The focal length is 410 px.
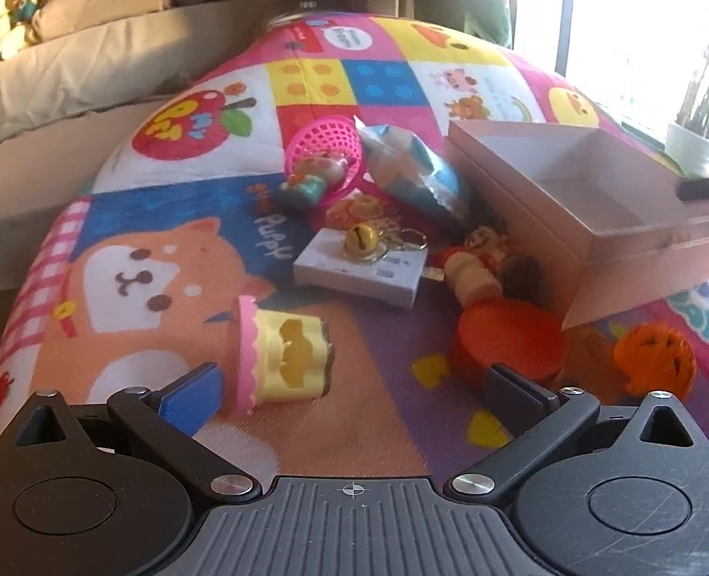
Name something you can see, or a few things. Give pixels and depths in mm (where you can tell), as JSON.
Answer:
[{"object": "colourful patchwork cartoon play mat", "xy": [143, 212], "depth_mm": 325}, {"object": "flat white box", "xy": [362, 272], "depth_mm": 243}, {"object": "keyring", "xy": [363, 239]}, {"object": "pink mesh basket", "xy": [329, 146]}, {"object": "open pale pink cardboard box", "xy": [587, 190], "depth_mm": 380}, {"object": "orange perforated ball", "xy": [655, 352], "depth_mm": 182}]

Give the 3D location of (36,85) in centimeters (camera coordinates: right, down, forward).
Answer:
(-98.6, -60.8, 86.3)

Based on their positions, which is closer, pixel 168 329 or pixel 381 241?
pixel 168 329

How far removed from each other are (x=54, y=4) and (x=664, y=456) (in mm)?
1510

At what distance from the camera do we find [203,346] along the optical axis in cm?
21.5

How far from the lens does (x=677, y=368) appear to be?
0.562 ft

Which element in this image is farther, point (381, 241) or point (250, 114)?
point (250, 114)

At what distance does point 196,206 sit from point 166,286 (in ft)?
0.366

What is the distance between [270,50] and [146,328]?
434mm

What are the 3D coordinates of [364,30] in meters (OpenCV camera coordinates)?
(0.016, -0.395, 0.543)

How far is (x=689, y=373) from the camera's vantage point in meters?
0.169

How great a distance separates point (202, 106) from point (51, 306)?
0.286 metres

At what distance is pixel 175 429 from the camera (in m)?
0.078

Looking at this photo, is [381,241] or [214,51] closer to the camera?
[381,241]

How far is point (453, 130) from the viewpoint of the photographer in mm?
320

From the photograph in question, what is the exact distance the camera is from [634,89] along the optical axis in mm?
1948

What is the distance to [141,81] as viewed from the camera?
3.189ft

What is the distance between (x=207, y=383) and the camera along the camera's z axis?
0.407 ft
